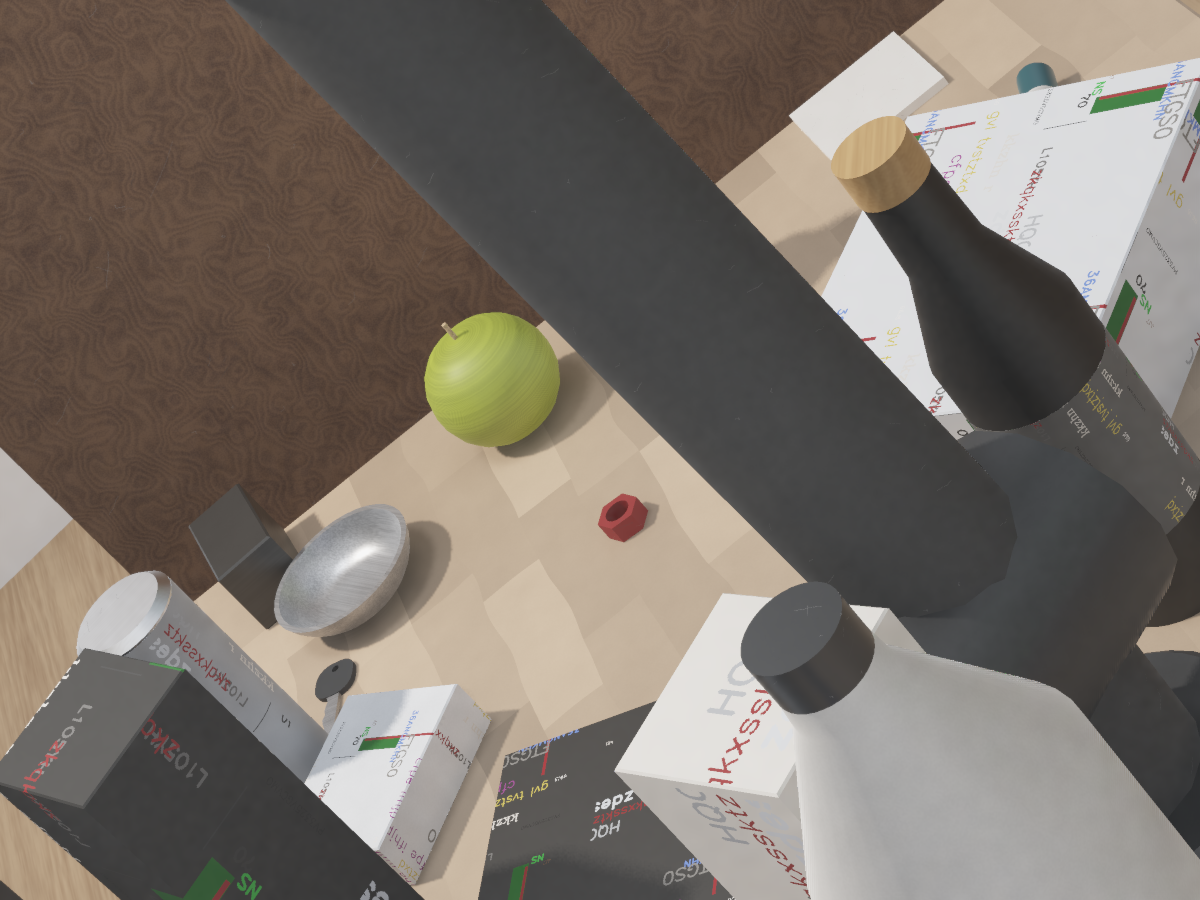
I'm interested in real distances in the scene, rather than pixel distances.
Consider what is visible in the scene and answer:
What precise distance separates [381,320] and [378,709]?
0.328m

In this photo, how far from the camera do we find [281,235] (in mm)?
1614

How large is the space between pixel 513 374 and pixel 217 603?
221mm

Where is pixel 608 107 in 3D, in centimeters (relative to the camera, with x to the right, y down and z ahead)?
(0.3, -10.2, 91.6)

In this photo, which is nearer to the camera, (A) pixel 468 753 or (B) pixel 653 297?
(B) pixel 653 297

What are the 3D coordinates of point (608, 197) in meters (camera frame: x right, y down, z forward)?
(0.003, -0.075, 0.915)

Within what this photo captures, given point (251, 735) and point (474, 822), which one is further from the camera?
point (474, 822)

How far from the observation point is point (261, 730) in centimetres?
137.8

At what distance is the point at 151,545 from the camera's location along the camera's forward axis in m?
1.676

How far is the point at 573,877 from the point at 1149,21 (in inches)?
19.87

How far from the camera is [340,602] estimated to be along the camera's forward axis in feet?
4.956

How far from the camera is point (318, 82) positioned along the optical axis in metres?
0.904

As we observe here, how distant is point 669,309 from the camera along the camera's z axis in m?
0.930

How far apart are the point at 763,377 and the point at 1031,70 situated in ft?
1.780

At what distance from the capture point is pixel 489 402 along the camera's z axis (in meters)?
1.483

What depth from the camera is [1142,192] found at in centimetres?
125.0

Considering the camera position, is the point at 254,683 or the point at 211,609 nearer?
the point at 254,683
